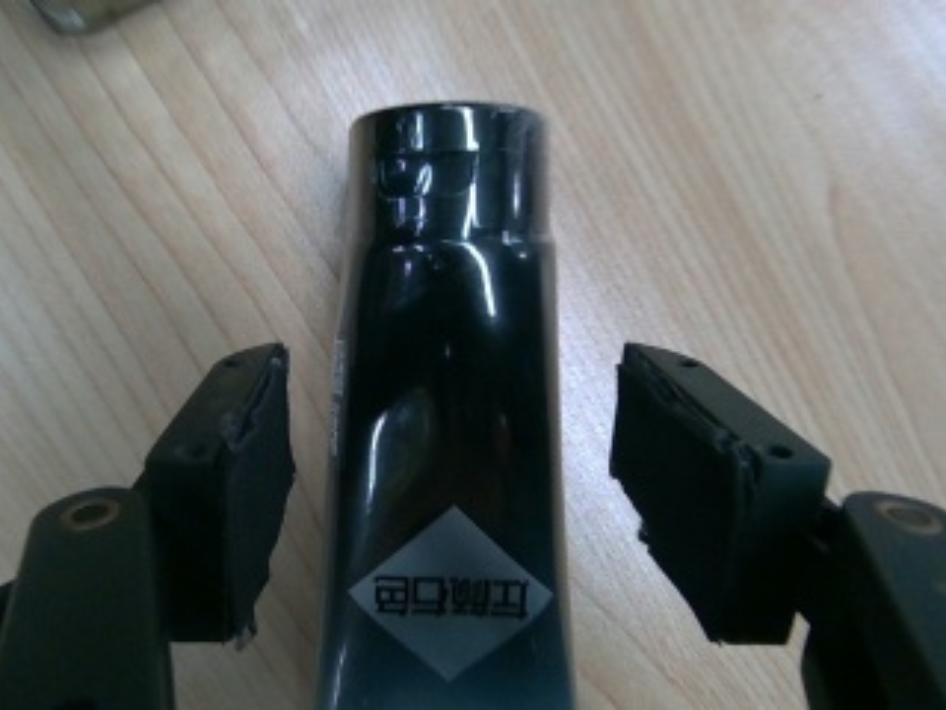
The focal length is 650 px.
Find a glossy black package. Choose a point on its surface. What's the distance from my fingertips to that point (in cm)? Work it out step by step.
Where the fingertips would meet: at (448, 391), depth ≈ 11.2 cm
Glossy black package: at (444, 625), depth ≈ 12.4 cm
Forward = object depth − fingertip depth = 12.4 − 11.2 = 1.2 cm
Right of the fingertips ≈ 0.0 cm
Down from the fingertips ≈ 4.6 cm
Distance = √(forward² + right² + down²) = √(1.2² + 0.0² + 4.6²) = 4.8 cm
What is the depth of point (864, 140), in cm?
15.1
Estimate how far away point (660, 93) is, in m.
0.148
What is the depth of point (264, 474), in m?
0.085
